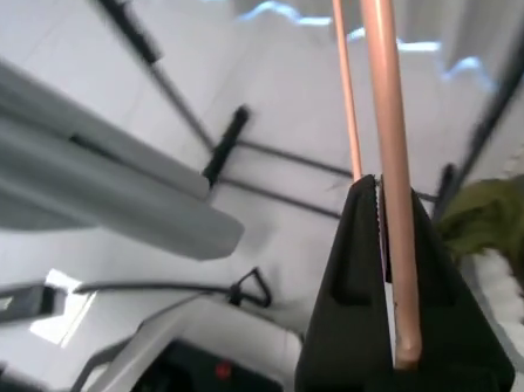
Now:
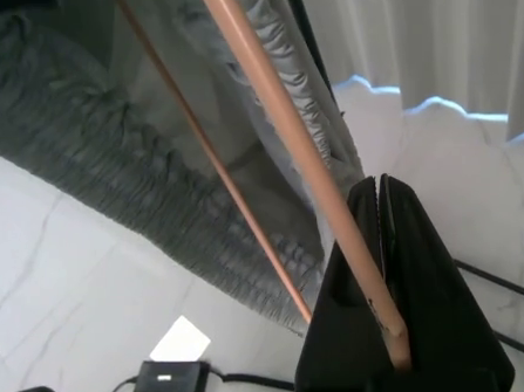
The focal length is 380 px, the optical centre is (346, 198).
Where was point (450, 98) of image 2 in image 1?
[285, 2]
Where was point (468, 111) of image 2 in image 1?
[301, 15]
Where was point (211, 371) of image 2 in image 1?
[57, 292]
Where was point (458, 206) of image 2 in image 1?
[291, 106]
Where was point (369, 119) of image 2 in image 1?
[202, 27]
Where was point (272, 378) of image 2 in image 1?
[123, 283]
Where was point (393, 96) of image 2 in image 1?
[222, 1]
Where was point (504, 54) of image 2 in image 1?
out of view
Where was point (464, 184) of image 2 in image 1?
[296, 85]
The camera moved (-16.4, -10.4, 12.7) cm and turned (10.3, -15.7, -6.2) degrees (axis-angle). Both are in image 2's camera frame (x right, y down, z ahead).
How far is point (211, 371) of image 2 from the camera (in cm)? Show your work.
Same point in image 1: (57, 292)
Lens distortion: too large to triangulate
Depth by eye ≈ 109.1 cm
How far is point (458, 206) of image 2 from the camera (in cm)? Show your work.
Same point in image 1: (291, 106)
Lens distortion: small
With the camera's turn undone = (291, 106) rotated by (-10.3, 15.7, 6.2) degrees = (402, 177)
Disparity in x = 402 − 458 = -56 px
Pixels from centre = 402 − 346 = 56 px
Depth = (focal length × move right − pixels from centre × move ahead) ÷ disparity = (380 × (-16.4) − 56 × 12.7) ÷ (-56) = (-6232 − 711.2) ÷ (-56) = -6943.2 ÷ (-56) = 124.0 cm
